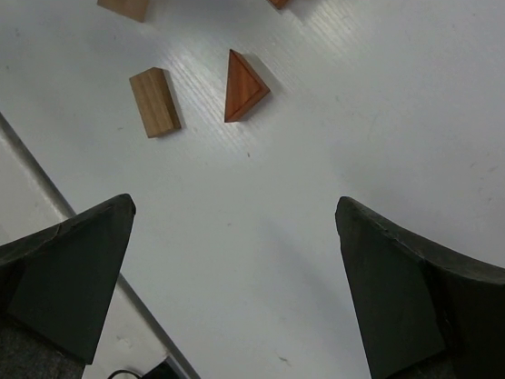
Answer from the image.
Question: Exercise: find the lateral displacement from the fingertips to the small grooved reddish-tan wooden block @ column 151, row 90. (Unit: cm) Roughly is fine.
Answer: left by 8

Question: please estimate depth for the small grooved reddish-tan wooden block @ column 151, row 90
(Unit: cm) Roughly is fine.
Answer: 33

